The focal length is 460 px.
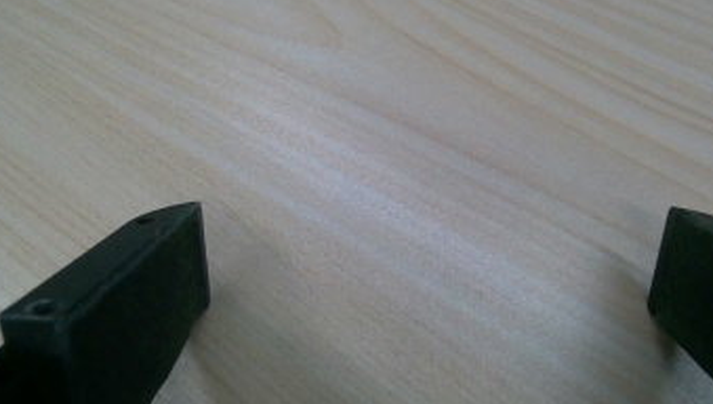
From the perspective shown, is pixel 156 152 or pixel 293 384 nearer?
pixel 293 384

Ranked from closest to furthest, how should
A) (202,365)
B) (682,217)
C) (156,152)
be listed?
(682,217), (202,365), (156,152)

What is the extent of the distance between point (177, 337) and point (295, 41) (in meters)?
0.087

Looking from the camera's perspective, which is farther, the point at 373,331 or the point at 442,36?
the point at 442,36

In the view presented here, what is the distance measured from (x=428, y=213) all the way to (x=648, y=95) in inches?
2.73

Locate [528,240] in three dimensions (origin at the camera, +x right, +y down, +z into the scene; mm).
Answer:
(39, 9, 100)

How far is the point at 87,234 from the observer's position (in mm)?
107

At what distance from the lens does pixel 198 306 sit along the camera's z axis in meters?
0.093

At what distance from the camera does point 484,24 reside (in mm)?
129

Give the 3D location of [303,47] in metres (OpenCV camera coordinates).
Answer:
(-0.015, -0.044, 0.128)

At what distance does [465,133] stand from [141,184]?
80 millimetres

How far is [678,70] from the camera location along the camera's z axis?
0.119 metres

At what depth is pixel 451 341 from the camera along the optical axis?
9.2 cm

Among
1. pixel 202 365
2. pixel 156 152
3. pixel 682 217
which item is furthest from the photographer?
pixel 156 152

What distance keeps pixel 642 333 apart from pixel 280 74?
10.5 cm

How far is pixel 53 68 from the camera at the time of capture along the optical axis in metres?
0.129

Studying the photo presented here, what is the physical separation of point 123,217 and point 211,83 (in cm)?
4.2

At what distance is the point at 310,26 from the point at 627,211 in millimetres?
97

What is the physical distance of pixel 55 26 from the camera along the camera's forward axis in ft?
0.444

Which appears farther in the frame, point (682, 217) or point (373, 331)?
point (373, 331)

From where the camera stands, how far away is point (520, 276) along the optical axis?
97 mm

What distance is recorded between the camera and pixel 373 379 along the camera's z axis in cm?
9.0

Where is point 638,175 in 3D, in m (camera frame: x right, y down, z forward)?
(0.068, -0.006, 0.106)
